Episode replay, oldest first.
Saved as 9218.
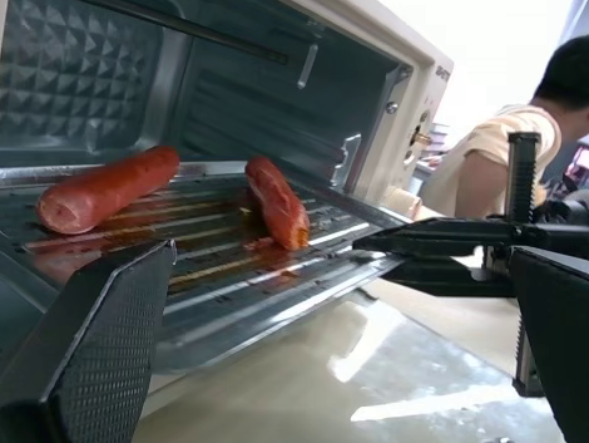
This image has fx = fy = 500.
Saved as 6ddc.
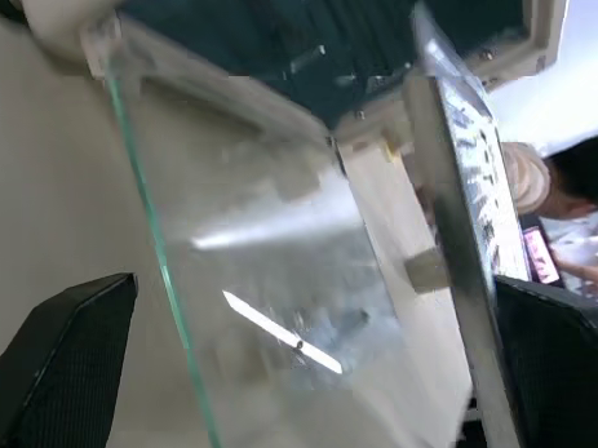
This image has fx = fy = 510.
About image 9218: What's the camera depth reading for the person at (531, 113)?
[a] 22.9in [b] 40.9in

[b] 40.9in

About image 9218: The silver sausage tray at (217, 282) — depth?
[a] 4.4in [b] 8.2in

[b] 8.2in

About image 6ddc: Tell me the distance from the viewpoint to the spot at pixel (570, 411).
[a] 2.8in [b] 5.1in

[a] 2.8in

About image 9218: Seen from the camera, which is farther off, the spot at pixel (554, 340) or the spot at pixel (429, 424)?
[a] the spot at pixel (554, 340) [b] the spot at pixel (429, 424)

[b] the spot at pixel (429, 424)

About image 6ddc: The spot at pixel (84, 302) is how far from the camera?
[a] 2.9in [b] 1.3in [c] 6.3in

[a] 2.9in

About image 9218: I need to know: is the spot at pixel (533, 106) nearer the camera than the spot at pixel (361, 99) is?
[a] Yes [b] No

[b] No

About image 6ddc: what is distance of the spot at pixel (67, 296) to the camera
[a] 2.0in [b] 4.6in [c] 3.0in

[c] 3.0in

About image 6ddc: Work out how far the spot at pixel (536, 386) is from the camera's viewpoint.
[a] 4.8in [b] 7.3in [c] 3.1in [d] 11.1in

[c] 3.1in

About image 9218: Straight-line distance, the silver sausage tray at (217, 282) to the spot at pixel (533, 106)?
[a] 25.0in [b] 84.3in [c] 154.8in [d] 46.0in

[d] 46.0in

